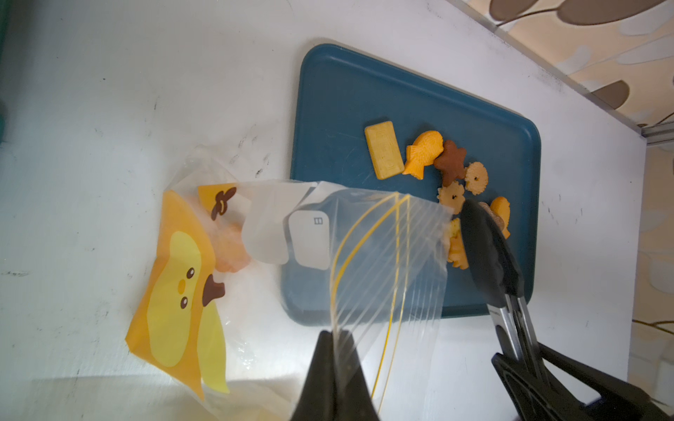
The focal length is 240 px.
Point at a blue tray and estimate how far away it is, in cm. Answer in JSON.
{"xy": [356, 92], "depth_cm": 25.9}
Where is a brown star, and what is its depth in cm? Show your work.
Pixel: (448, 162)
Endpoints: (442, 182), (460, 148)
Size in the image = √((460 − 442)² + (182 − 148)²) = 38 px
Real size ≈ 4.6 cm
Depth = focal length × real size / size in the image = 240 × 4.6 / 38 = 29.1 cm
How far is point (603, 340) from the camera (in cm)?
44.5
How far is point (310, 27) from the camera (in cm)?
24.3
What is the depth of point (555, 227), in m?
0.39
